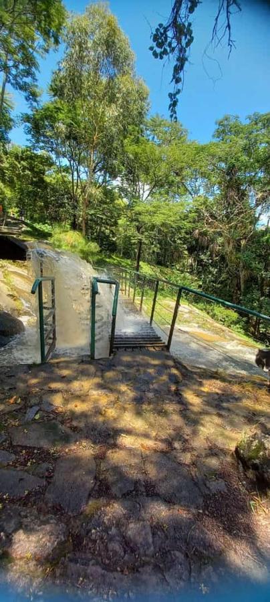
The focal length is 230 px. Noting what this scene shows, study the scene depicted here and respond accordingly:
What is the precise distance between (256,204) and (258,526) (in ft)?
36.0

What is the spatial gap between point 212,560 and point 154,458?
530 mm

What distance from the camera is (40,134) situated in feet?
38.9

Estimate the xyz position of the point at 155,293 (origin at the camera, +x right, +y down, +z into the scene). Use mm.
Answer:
(346, -130, 3977)

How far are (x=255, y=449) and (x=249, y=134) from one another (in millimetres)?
10755

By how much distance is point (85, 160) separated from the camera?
486 inches

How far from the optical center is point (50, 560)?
0.90 m

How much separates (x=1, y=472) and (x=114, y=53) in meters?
13.8

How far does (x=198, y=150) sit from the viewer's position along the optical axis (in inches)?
395

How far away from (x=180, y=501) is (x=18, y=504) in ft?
2.56

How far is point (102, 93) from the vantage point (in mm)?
9844

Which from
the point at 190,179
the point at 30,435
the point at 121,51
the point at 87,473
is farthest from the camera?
the point at 190,179

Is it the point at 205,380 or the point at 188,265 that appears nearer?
the point at 205,380

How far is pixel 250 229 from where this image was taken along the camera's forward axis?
1013 centimetres

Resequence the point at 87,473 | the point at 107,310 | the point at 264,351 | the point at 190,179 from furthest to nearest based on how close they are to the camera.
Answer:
the point at 190,179 → the point at 107,310 → the point at 264,351 → the point at 87,473

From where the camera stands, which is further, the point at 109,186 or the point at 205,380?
the point at 109,186

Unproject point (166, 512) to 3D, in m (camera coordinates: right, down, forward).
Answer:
(0.15, 1.01, 1.12)

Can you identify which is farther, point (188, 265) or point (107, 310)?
point (188, 265)

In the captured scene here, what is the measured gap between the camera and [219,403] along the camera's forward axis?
2.02m

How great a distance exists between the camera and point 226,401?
2057 millimetres

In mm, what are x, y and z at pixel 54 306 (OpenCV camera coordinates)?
(-1133, 71, 3301)

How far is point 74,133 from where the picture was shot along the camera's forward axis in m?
11.3

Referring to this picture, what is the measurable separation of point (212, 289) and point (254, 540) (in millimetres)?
12307
